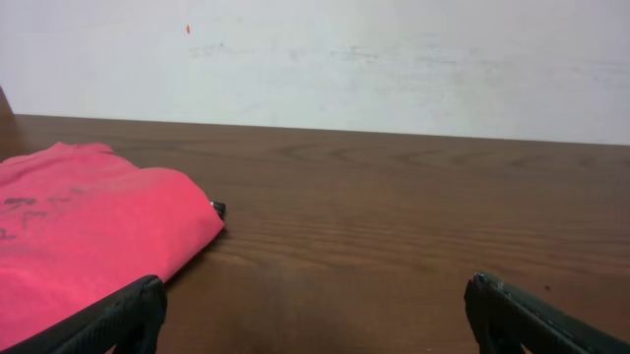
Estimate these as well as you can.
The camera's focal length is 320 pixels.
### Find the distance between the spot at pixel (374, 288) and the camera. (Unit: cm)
Approx. 30.2 centimetres

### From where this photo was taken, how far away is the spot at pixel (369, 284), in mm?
Approx. 305 millimetres

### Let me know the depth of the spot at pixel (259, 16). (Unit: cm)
Approx. 52.5 centimetres

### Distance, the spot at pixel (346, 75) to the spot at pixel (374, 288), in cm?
Approx. 39.4 centimetres

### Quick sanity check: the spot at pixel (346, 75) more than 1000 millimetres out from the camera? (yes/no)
No

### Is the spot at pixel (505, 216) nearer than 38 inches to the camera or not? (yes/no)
Yes

